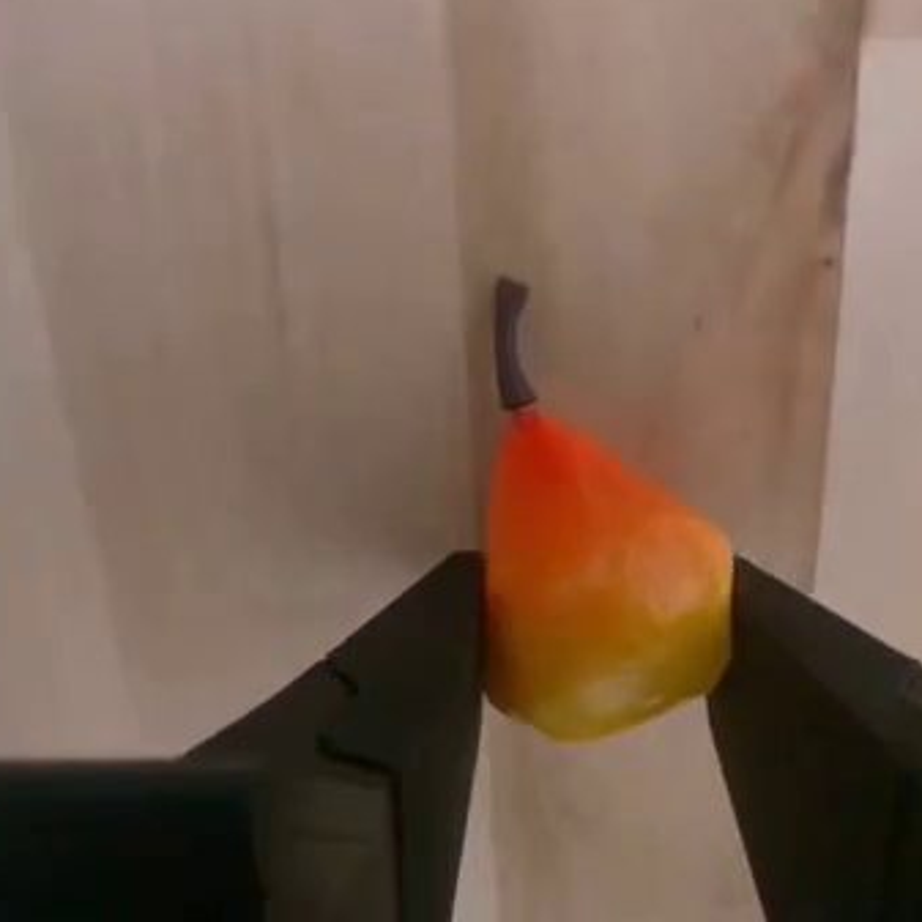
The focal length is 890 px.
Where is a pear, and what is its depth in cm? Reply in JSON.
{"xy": [595, 589], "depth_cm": 9.2}
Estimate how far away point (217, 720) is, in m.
0.12
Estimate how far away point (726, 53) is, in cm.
9.8
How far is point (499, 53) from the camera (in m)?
0.10
